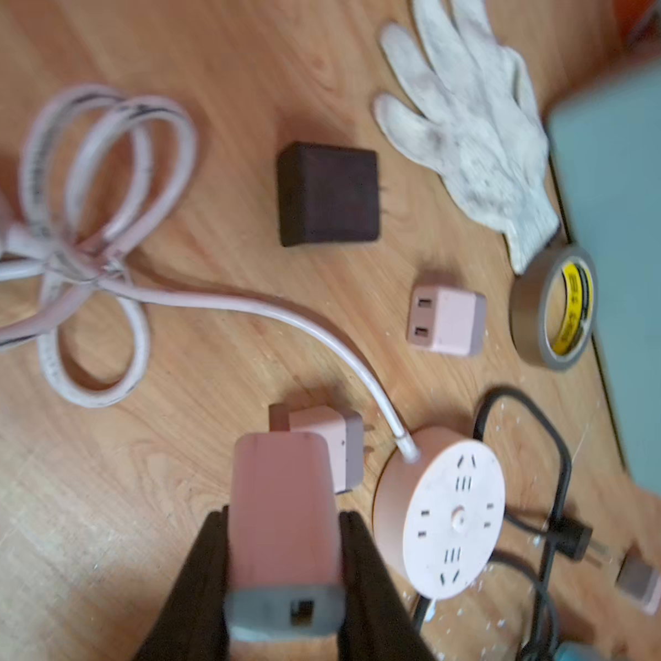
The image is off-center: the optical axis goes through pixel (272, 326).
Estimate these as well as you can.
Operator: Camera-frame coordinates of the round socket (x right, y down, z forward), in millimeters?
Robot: (104, 114, 239)
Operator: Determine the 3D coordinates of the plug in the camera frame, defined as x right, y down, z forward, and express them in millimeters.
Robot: (0, 36, 83)
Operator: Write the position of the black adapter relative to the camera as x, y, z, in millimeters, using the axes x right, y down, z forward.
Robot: (25, -60, 187)
